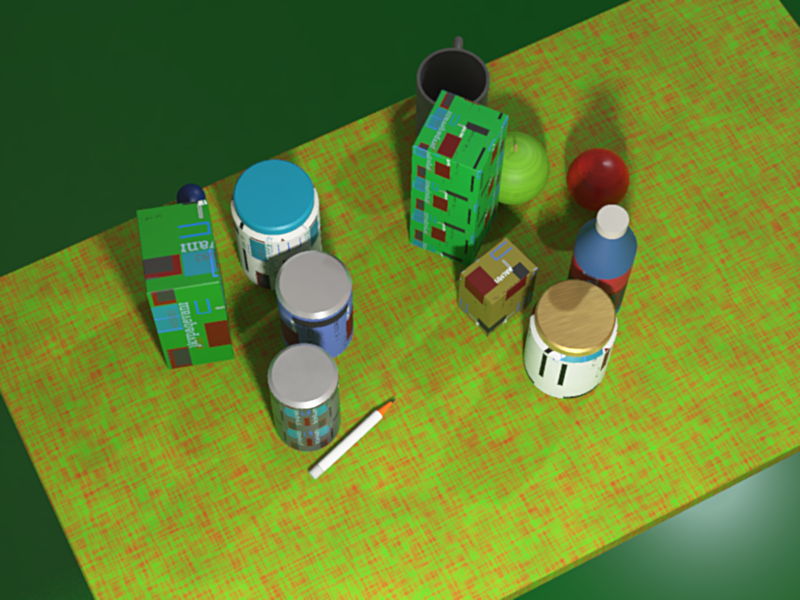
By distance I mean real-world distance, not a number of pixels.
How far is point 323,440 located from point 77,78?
1481 millimetres

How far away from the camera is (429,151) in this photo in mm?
1605

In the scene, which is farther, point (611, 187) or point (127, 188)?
point (127, 188)

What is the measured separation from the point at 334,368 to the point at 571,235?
0.34 meters

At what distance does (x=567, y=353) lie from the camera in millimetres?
1615

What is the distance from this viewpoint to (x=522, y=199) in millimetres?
1771

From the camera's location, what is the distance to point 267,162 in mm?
1673

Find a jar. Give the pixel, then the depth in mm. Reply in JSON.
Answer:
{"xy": [570, 338], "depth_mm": 1615}

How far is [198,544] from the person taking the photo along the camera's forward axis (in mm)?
1641

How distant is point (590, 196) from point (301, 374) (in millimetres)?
379

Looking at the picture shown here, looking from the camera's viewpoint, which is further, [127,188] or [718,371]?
[127,188]

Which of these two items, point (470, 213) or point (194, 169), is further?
point (194, 169)

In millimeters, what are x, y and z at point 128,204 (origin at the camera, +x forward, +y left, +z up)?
(2853, 456, 160)

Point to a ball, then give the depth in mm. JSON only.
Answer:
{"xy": [190, 194], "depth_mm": 1775}

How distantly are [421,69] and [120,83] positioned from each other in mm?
1304

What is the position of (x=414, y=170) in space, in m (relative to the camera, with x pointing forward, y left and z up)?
(1.647, -0.014, 0.125)

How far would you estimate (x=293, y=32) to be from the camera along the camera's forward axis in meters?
3.01

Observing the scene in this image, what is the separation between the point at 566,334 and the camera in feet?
5.30

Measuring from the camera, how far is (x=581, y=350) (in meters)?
1.61
